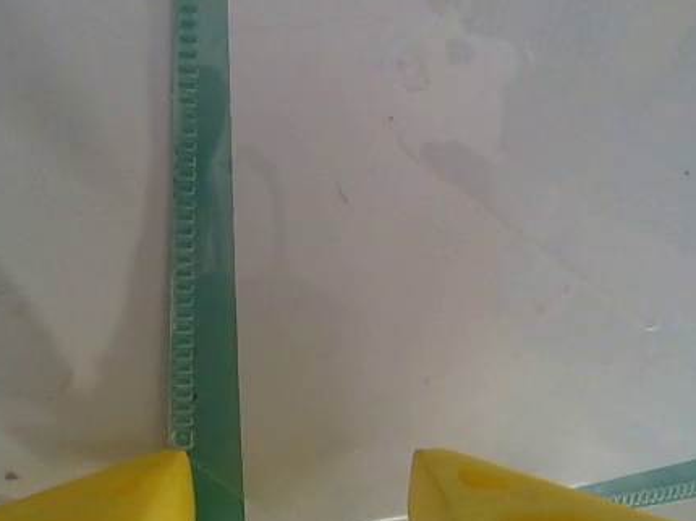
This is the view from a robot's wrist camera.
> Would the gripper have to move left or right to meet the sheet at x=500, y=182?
right
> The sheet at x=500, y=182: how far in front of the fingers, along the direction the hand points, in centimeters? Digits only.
3.5
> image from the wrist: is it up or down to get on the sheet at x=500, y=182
up
